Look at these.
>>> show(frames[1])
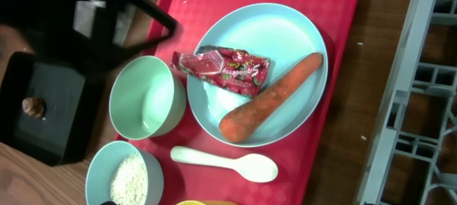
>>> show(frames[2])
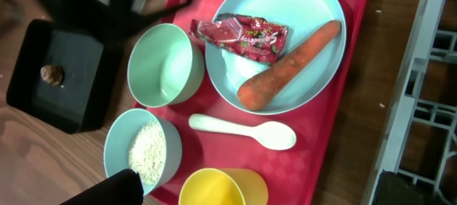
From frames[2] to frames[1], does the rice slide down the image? Yes.
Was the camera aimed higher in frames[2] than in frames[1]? No.
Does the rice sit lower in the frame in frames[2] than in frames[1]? No.
